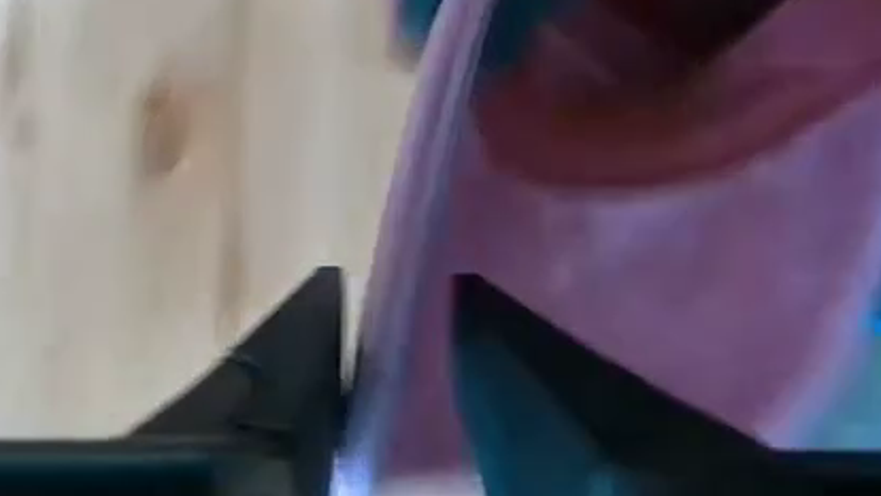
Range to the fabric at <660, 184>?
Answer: In camera coordinates, the fabric at <660, 184> has a depth of 0.135 m.
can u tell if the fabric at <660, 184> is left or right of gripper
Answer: Aligning the TCP with the fabric at <660, 184> requires a shift to the right.
